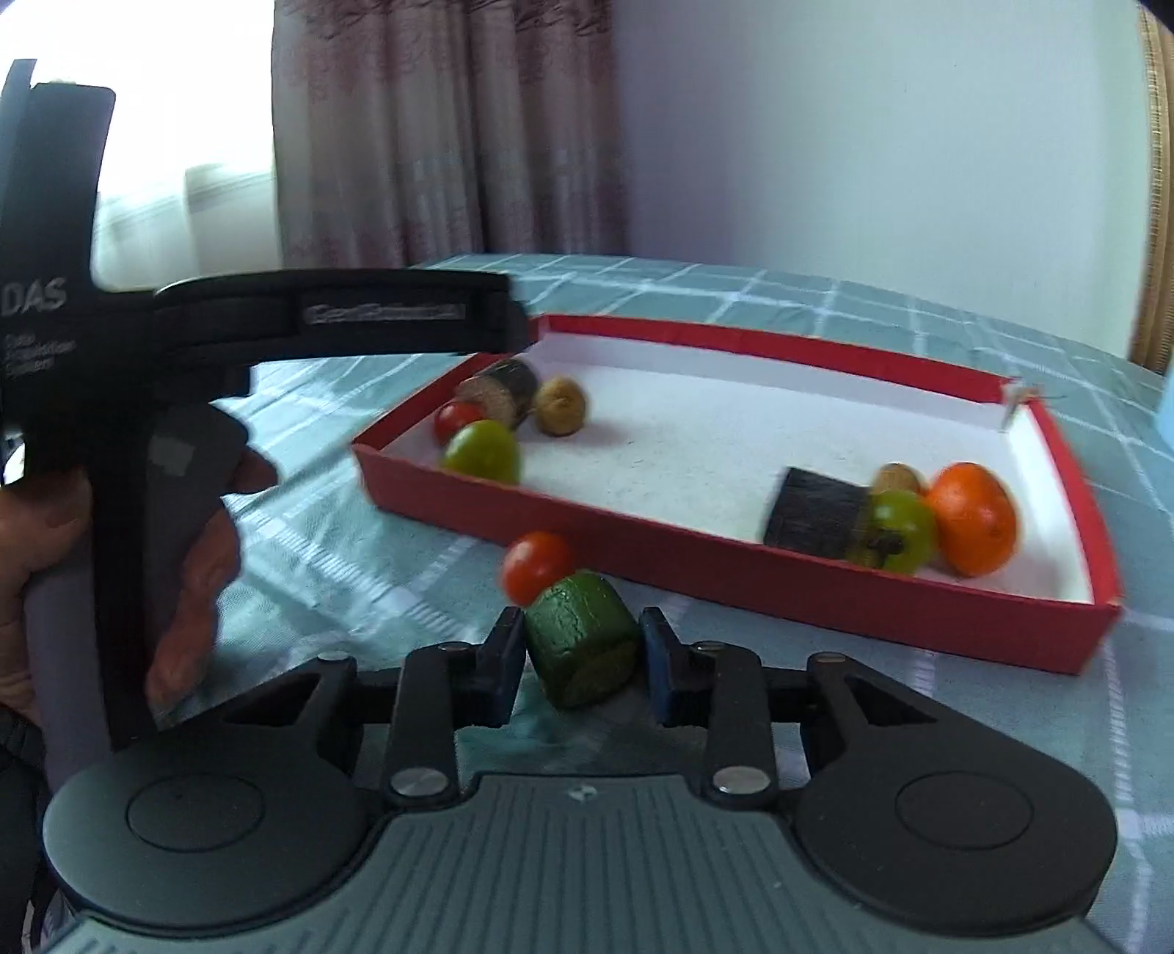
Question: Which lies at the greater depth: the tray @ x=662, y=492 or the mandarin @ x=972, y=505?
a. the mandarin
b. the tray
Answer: b. the tray

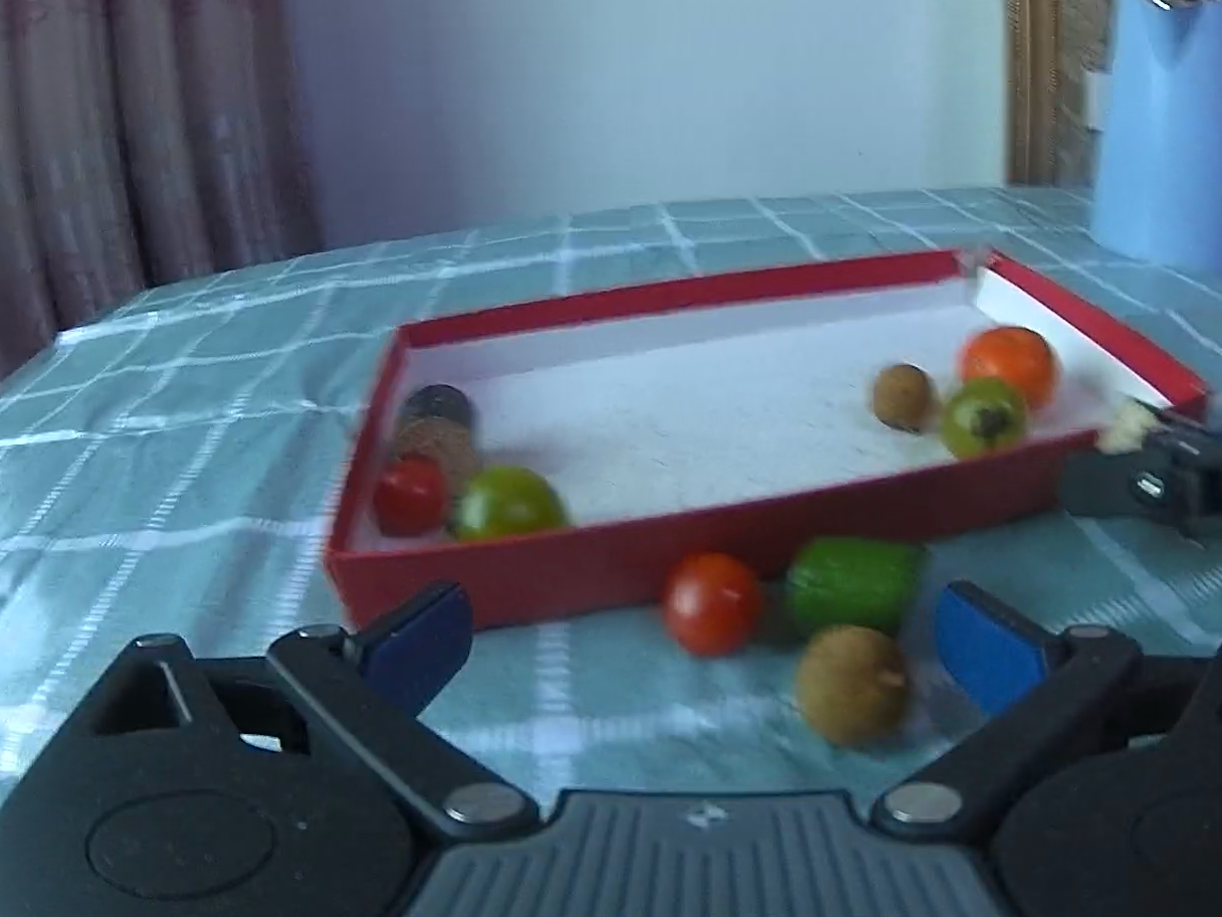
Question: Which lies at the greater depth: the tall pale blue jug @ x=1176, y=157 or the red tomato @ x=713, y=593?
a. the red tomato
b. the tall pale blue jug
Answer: b. the tall pale blue jug

